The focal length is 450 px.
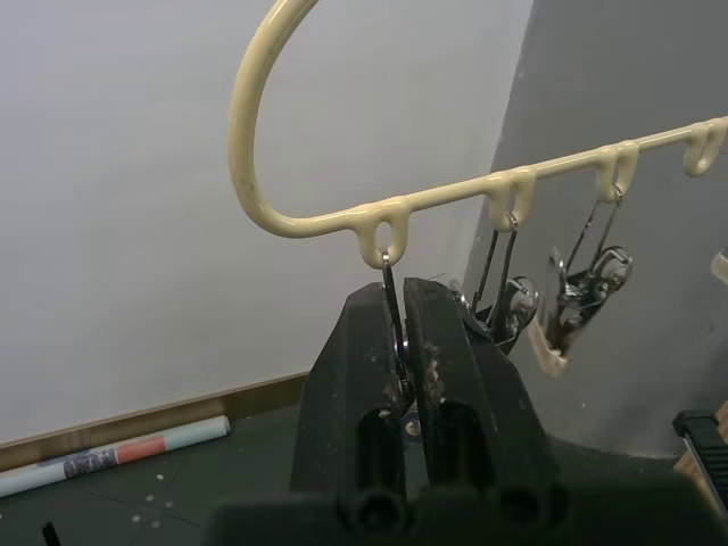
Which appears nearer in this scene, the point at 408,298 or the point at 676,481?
the point at 676,481

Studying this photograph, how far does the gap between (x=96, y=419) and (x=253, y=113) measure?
40.32 inches

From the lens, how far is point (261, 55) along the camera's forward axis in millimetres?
97

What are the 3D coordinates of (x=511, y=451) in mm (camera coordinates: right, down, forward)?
(20, 25, 62)

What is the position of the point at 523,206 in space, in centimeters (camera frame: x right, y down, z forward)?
(4.9, -2.1, 14.0)

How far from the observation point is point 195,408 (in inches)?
39.17

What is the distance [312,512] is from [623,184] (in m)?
0.184

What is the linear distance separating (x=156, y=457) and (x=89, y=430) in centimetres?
14.7

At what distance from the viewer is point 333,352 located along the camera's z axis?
0.251ft

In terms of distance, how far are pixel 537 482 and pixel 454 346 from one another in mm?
23

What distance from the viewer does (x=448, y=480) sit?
0.218 ft

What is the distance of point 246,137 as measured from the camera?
105mm

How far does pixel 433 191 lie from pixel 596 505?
89 mm

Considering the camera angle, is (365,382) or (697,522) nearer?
(697,522)

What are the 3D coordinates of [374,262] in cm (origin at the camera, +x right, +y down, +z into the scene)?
(0.2, -0.3, 12.1)

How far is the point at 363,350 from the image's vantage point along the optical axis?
74 mm

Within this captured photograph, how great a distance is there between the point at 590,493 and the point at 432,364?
0.089 ft

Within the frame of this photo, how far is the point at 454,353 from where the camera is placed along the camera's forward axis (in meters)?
0.071

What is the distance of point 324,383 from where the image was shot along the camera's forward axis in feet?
0.233

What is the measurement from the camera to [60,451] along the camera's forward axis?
89.6cm
